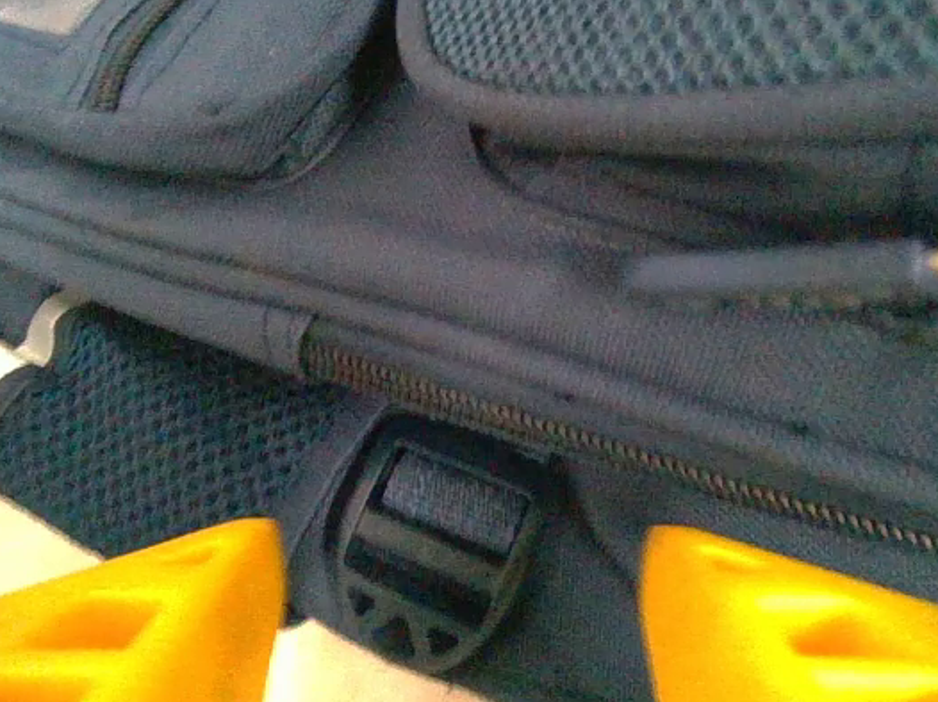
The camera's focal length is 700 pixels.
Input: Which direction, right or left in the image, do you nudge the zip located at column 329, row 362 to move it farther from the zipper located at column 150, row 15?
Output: right
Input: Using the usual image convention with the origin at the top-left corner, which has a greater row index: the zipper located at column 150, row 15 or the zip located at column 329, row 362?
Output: the zip
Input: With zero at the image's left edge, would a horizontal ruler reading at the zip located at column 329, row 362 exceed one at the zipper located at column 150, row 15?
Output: yes
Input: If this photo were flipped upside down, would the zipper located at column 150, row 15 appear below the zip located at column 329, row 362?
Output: yes
